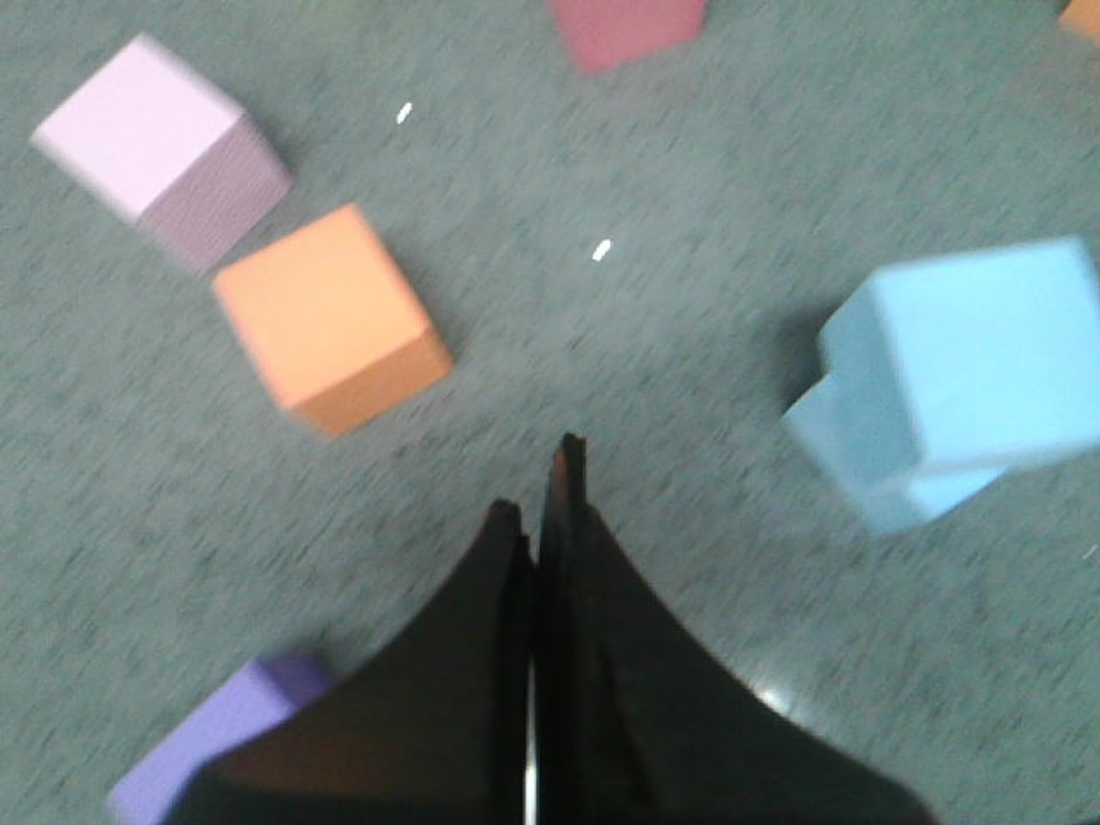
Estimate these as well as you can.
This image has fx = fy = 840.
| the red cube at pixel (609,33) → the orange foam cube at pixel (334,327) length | 7 inches. |
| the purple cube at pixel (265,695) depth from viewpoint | 11 inches. |
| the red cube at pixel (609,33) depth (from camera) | 15 inches. |
